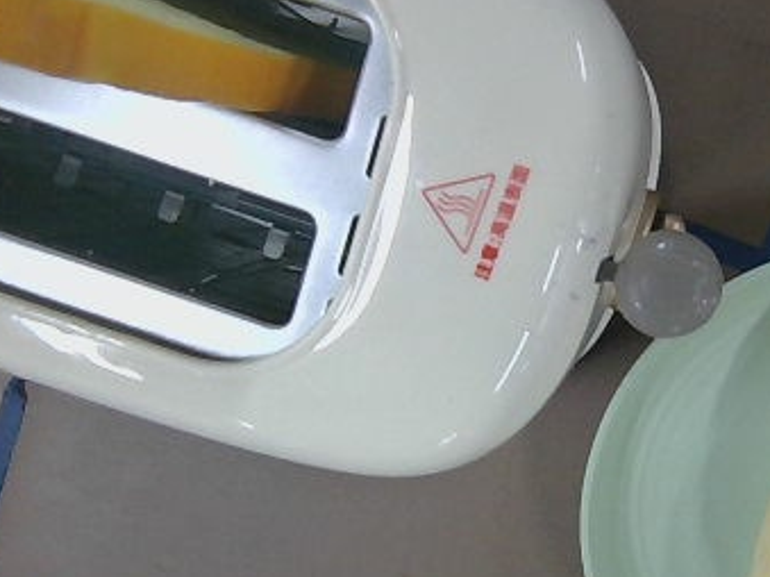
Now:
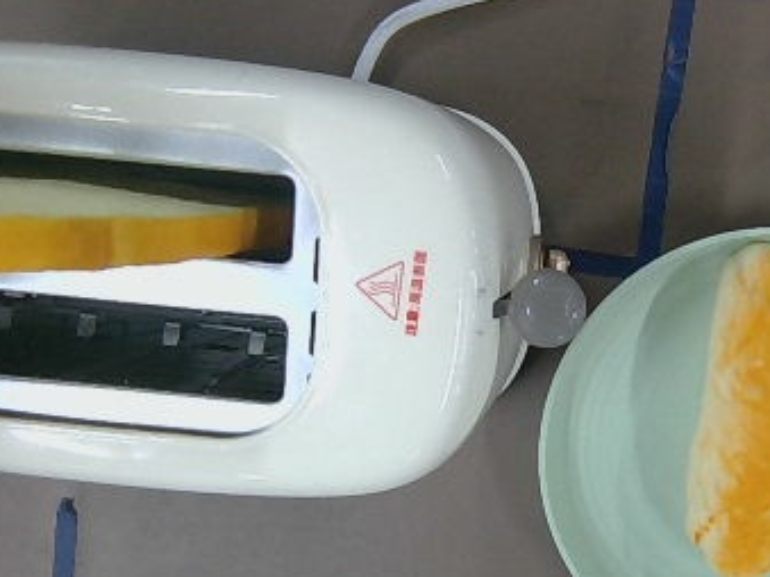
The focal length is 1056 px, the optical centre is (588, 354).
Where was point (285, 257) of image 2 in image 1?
[335, 134]
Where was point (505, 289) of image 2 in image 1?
[615, 247]
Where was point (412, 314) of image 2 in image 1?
[489, 251]
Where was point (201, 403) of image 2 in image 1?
[180, 304]
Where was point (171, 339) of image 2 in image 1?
[169, 214]
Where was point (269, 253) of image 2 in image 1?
[315, 123]
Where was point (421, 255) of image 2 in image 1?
[521, 172]
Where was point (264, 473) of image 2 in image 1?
[243, 417]
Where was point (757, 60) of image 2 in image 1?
out of view
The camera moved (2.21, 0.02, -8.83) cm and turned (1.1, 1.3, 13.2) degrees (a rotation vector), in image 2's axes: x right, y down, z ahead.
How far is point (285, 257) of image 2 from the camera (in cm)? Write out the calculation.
Same point in image 1: (335, 134)
Lens distortion: small
Without the rotation = (335, 134) rotated by (-1.1, -1.3, -13.2) degrees = (269, 220)
Disparity in y = 220 - 257 = -37 px
Pixels from centre = 220 - 354 = -134 px
Depth = (focal length · move down - pixels from centre · move ahead) / disparity = (1056 · 0.02 - (-134) · (-8.83)) / (-37) = (21.12 - 1183.22) / (-37) = -1162.1 / (-37) = 31.4 cm
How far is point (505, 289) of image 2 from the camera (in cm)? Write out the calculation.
Same point in image 1: (615, 247)
Lens distortion: small
Without the rotation = (615, 247) rotated by (-1.1, -1.3, -13.2) degrees = (568, 267)
Disparity in x = 568 - 505 = 63 px
Pixels from centre = 568 - 588 = -20 px
Depth = (focal length · move right - pixels from centre · move ahead) / disparity = (1056 · 2.21 - (-20) · (-8.83)) / 63 = (2333.76 - 176.6) / 63 = 2157.16 / 63 = 34.2 cm
